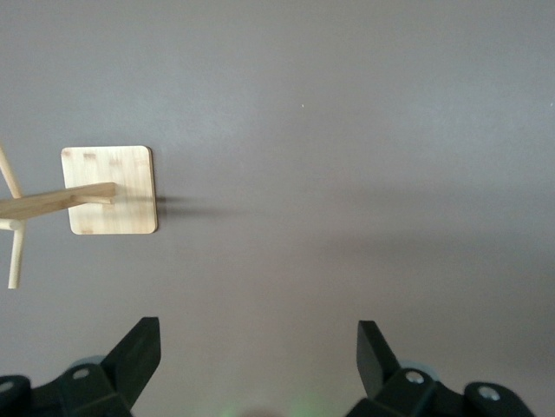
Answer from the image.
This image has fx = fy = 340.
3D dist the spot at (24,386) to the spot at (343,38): 23.9 in
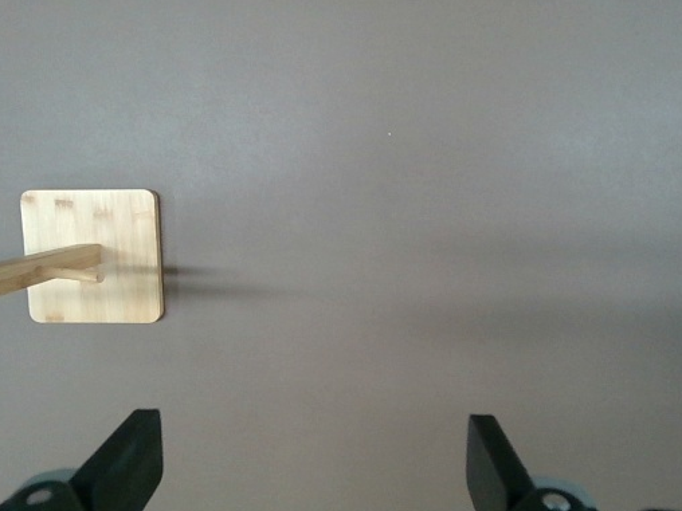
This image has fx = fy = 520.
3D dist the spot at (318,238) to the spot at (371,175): 3.8 in
